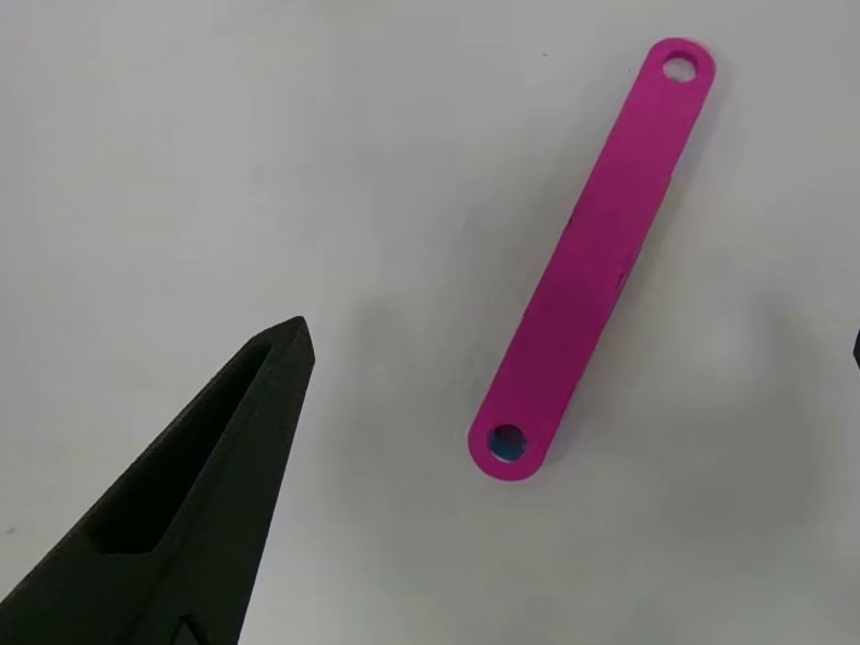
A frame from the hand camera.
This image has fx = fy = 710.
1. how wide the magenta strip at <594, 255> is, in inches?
0.8 in or so.
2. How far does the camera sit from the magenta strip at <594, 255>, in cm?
Looks like 18.0 cm.
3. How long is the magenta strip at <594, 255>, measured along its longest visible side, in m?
It comes to about 0.129 m.
